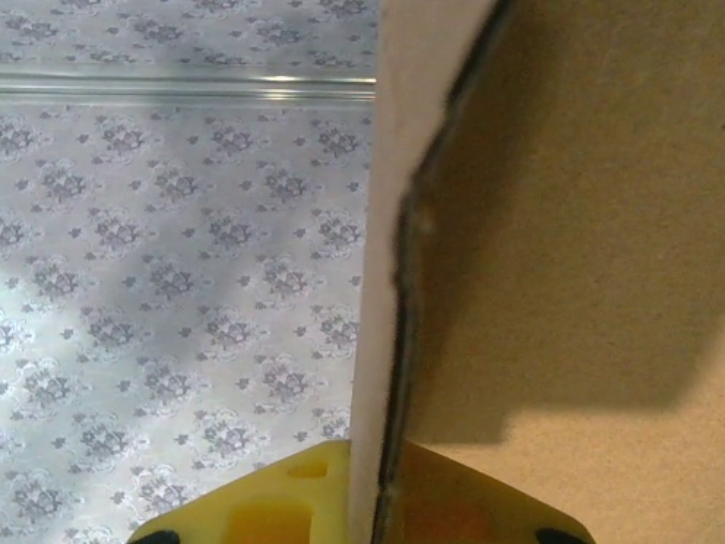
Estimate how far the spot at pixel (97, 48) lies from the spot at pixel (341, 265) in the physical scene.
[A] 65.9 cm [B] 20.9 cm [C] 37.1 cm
[C]
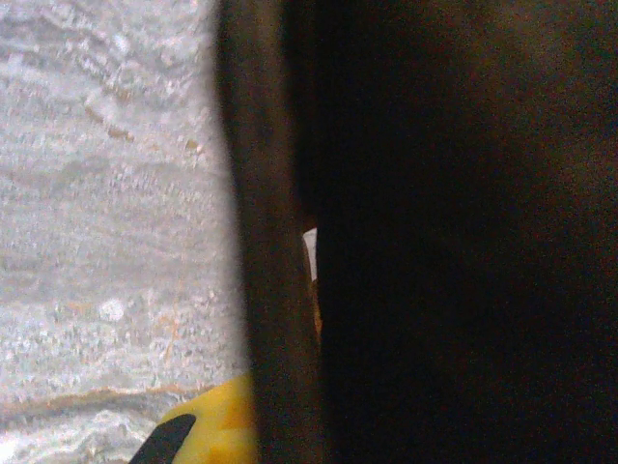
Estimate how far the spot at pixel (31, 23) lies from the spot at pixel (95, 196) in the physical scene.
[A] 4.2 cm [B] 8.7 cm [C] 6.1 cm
[B]
